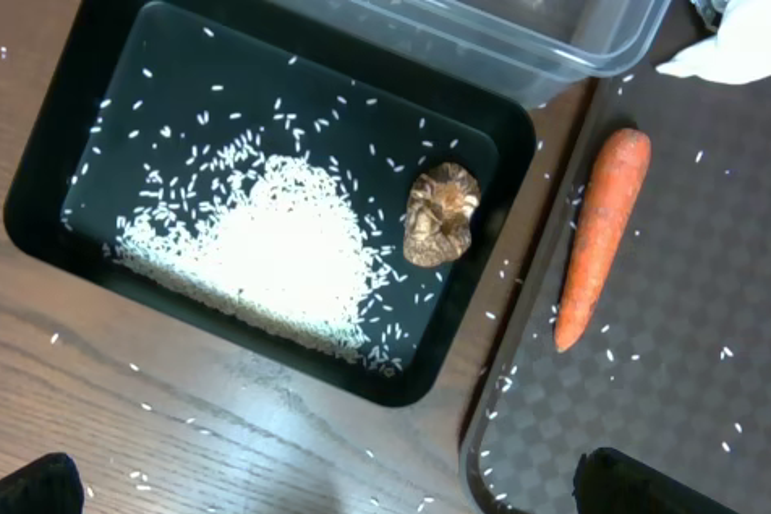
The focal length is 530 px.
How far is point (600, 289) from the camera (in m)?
0.32
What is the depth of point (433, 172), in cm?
31.8
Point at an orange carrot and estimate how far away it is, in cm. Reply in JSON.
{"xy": [622, 161], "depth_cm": 30.2}
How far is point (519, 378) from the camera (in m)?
0.33
